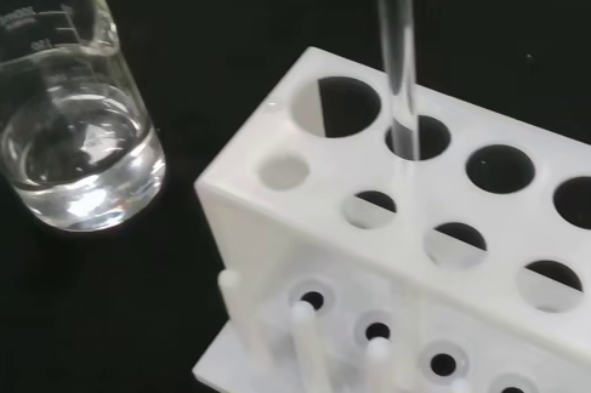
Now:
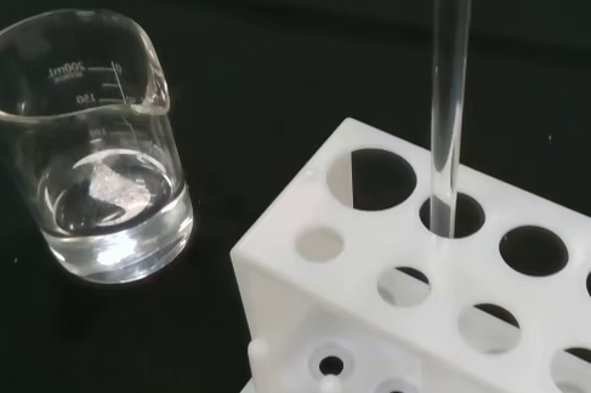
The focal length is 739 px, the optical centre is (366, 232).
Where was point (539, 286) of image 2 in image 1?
[504, 203]
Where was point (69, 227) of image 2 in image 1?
[40, 178]
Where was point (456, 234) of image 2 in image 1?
[422, 157]
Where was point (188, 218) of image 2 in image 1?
[160, 162]
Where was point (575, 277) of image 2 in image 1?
[541, 192]
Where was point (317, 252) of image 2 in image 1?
[282, 181]
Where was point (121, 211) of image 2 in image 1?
[90, 157]
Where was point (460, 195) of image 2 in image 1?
[424, 118]
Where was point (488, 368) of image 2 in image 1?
[455, 284]
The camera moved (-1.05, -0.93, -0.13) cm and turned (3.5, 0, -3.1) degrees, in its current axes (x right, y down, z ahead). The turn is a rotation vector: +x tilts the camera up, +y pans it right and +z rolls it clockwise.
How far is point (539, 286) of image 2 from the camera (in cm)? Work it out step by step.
Same point in image 1: (504, 203)
Lens distortion: small
Without the rotation = (504, 203) rotated by (-3.5, 0, 3.1) degrees = (504, 256)
Shift in x = 504 - 539 = -35 px
Pixels from centre = 504 - 366 = 138 px
Depth = (focal length * move right - pixels from centre * move ahead) / shift = (739 * (-1.05) - 138 * (-0.13)) / (-35) = (-775.95 - (-17.94)) / (-35) = -758.01 / (-35) = 21.7 cm
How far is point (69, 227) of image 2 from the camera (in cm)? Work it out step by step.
Same point in image 1: (40, 178)
Lens distortion: small
Without the rotation = (40, 178) rotated by (-3.5, 0, 3.1) degrees = (43, 206)
Shift in x = 43 - 69 = -26 px
Pixels from centre = 43 - 366 = -323 px
Depth = (focal length * move right - pixels from centre * move ahead) / shift = (739 * (-1.05) - (-323) * (-0.13)) / (-26) = (-775.95 - 41.99) / (-26) = -817.94 / (-26) = 31.5 cm
